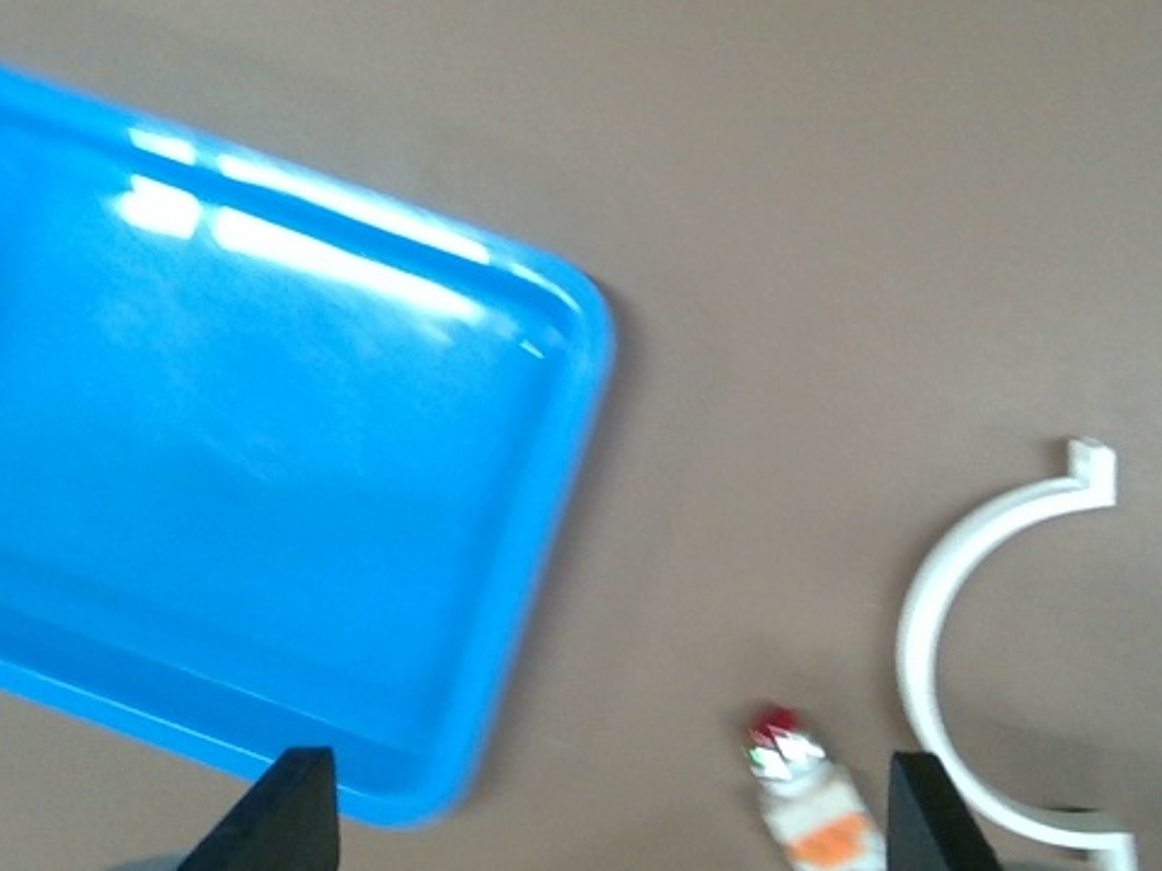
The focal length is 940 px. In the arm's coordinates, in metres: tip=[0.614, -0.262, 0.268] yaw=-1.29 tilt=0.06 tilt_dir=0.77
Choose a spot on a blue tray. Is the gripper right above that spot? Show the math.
Blue tray: at (240, 419)
Going straight down, the gripper lands at: (667, 564)
Offset right in the image ≈ -0.197 m
Offset up in the image ≈ 0.070 m
Image right, in the arm's axes = (cos(yaw), sin(yaw)) = (cos(-1.29), sin(-1.29)) = (0.277, -0.961)
Image up, in the arm's axes = (-sin(yaw), cos(yaw)) = (0.961, 0.277)
Move = offset right * image right + offset up * image up = -0.197 * (0.277, -0.961) + 0.070 * (0.961, 0.277) = (0.013, 0.209) m
Goal = tip + move = (0.614, -0.262) + (0.013, 0.209) = (0.627, -0.053) m
Distance to move = sqrt(0.013^2 + 0.209^2) = 0.209 m
Lined up (within 0.02 m)? 0.209 >= 0.02, so no
